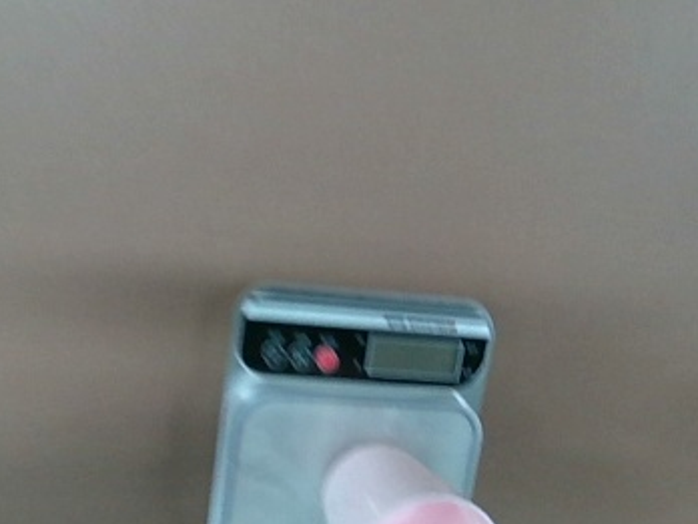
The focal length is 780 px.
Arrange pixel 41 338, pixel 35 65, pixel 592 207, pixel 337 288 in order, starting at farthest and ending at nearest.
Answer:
1. pixel 592 207
2. pixel 337 288
3. pixel 41 338
4. pixel 35 65

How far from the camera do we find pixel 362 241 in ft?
1.421

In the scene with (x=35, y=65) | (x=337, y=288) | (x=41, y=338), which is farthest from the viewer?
(x=337, y=288)

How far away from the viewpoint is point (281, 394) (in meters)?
0.413

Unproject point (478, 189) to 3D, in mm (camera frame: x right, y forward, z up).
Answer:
(70, 445, 40)

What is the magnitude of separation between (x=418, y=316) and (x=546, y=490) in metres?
0.156

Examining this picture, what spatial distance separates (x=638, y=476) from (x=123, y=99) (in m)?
0.391

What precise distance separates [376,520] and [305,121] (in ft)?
0.667

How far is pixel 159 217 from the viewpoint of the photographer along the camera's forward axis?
1.319 feet

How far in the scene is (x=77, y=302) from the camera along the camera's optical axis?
39.9cm

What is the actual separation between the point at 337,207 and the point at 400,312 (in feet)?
0.219

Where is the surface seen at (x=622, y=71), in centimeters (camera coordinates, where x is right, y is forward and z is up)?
(14.9, 45.2, 10.4)

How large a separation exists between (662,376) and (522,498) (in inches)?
4.52

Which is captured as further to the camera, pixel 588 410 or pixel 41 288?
pixel 588 410

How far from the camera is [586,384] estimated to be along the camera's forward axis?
489 millimetres

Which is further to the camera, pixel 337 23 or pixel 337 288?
pixel 337 288

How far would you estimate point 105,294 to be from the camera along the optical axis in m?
0.402

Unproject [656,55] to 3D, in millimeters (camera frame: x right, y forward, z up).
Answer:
(168, 456, 114)

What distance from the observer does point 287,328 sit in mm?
416

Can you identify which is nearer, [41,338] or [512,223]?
[41,338]

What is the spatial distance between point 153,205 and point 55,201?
5.0 cm

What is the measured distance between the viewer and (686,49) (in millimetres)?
459

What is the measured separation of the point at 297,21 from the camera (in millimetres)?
400
